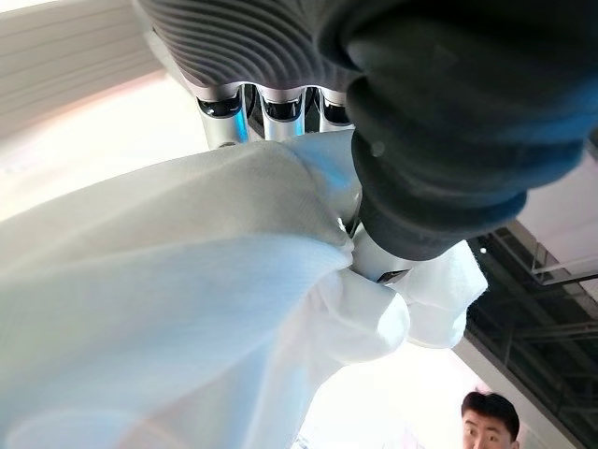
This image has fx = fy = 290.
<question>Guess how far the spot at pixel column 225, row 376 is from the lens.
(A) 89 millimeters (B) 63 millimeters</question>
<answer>A</answer>
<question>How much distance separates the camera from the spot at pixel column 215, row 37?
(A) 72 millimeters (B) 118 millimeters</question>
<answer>A</answer>
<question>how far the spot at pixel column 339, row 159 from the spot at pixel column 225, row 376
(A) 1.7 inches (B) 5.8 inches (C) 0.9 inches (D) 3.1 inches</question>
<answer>D</answer>
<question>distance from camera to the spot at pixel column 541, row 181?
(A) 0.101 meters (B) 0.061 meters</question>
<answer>B</answer>
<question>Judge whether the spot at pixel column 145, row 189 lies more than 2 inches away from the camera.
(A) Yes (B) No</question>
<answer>A</answer>
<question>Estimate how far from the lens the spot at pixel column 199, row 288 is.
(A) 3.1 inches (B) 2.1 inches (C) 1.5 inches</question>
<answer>A</answer>
